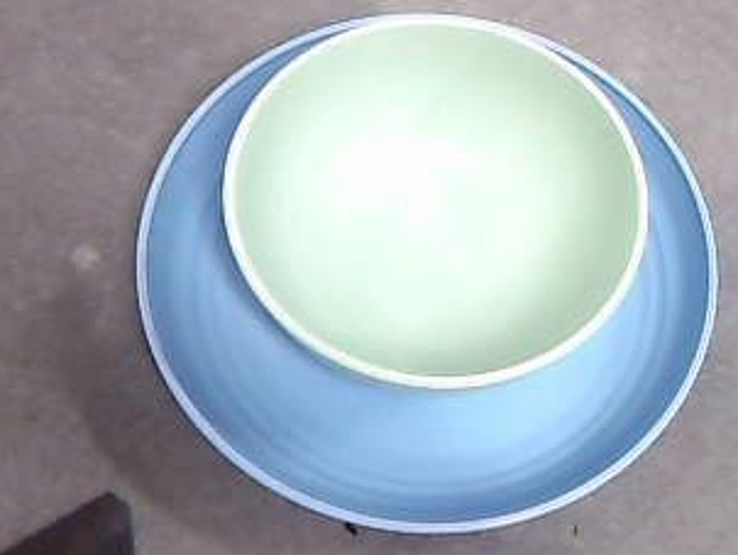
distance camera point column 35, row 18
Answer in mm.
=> About 459 mm
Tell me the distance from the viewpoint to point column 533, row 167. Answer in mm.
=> About 409 mm
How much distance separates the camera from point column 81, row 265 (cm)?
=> About 41.3 cm
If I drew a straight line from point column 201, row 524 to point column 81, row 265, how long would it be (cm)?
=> About 10.5 cm
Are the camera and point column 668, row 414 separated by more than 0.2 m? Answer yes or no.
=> Yes
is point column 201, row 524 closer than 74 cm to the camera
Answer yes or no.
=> Yes
